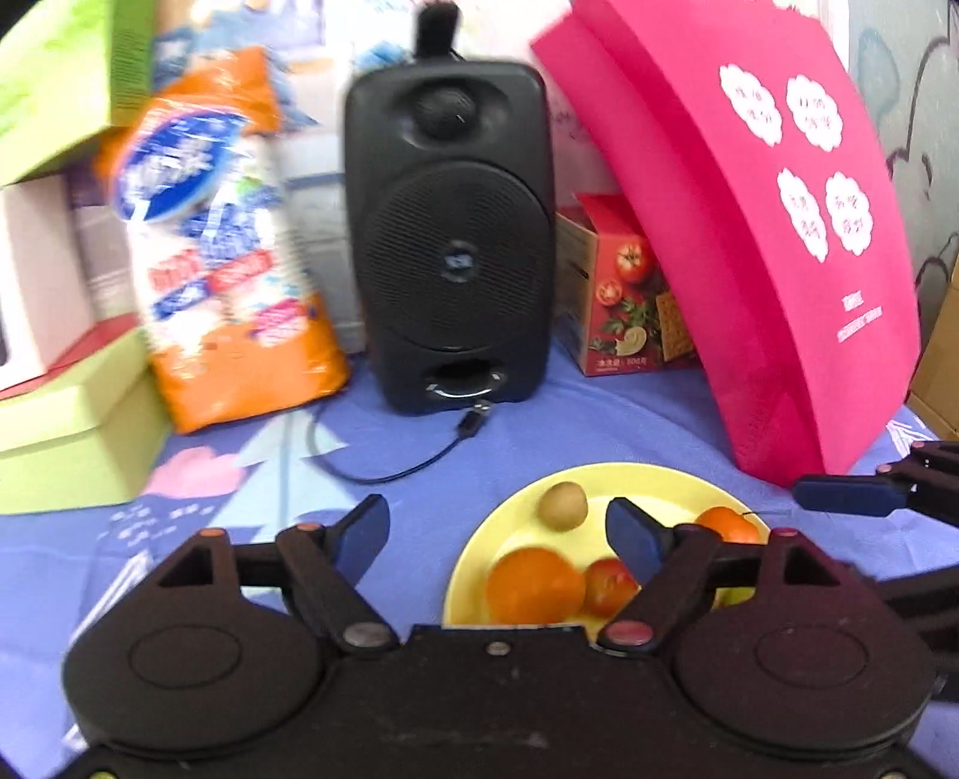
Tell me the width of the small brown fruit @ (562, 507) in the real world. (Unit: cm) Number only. 2.8
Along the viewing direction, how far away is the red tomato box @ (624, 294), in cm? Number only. 30.5
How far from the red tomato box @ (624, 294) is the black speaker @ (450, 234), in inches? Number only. 5.3
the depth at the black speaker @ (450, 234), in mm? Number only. 242
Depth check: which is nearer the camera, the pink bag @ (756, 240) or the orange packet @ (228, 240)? pink bag
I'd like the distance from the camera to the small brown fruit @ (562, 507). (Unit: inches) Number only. 8.8
